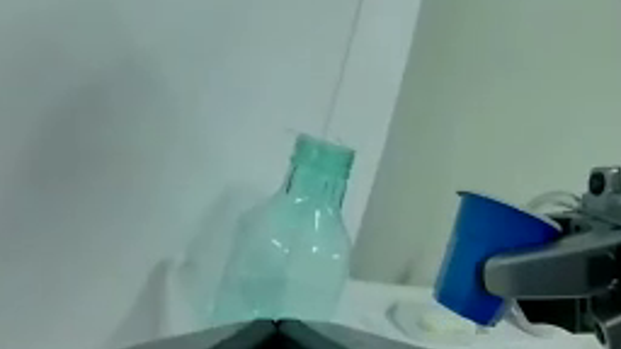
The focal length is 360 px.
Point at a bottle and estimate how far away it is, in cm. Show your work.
Pixel: (289, 250)
Edge pixels: (241, 223), (348, 255)
Size in the image = √((348 - 241)² + (255 - 223)²) = 112 px
Actual size ≈ 11.6 cm
Distance from the camera = focal length · actual size / size in the image = 360 · 11.6 / 112 = 37.3 cm
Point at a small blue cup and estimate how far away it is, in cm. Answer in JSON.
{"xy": [491, 229], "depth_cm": 20.2}
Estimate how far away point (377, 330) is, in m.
0.465
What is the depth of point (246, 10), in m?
0.465
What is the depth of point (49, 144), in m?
0.425
